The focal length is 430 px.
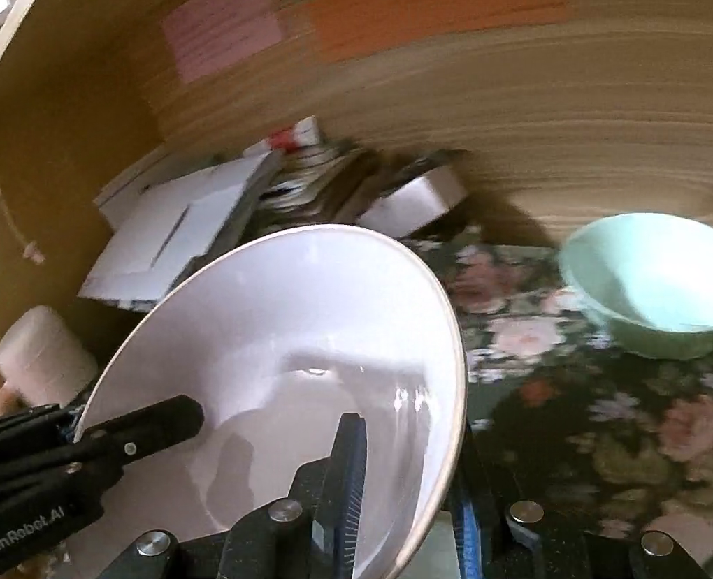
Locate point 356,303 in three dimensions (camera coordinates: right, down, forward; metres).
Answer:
(0.000, 0.005, 0.153)

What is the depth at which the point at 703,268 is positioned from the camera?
248 millimetres

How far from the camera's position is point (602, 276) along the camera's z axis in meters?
0.294

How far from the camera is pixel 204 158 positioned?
0.477 m

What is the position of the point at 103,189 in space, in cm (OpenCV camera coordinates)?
(-28.6, -11.7, 41.9)

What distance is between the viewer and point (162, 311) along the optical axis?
17.9 cm

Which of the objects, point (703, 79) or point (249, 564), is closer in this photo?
point (249, 564)

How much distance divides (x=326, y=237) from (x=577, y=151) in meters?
0.246

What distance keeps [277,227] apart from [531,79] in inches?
8.69

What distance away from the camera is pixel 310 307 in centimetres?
16.8

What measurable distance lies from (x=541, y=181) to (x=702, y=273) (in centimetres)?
15.3

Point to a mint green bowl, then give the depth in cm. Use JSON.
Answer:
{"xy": [663, 281], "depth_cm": 27.5}

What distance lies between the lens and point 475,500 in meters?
0.078

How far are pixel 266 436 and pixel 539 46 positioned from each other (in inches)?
11.89

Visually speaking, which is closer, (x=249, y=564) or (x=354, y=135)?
(x=249, y=564)

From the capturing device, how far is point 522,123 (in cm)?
30.3

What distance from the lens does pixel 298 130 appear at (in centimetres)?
39.4

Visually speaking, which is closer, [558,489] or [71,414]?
[71,414]
